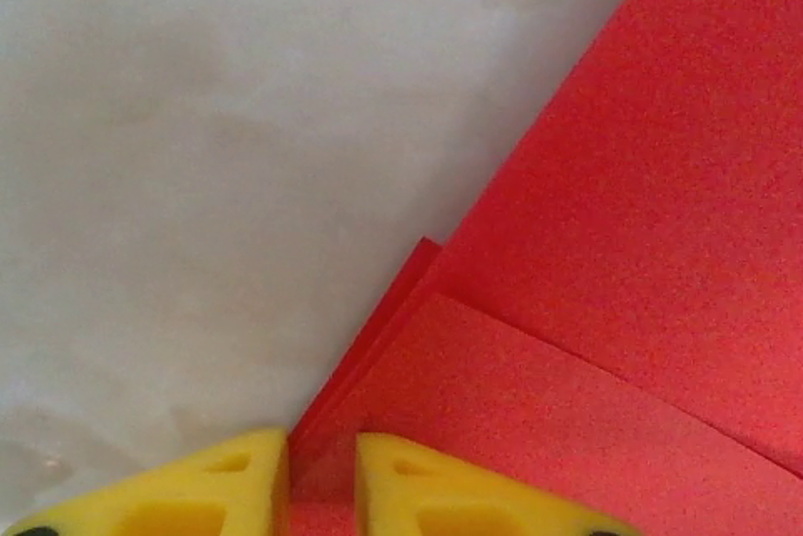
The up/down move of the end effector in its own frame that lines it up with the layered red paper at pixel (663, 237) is 35 millimetres up.
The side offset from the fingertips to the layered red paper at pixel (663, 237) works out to 42 millimetres to the right.
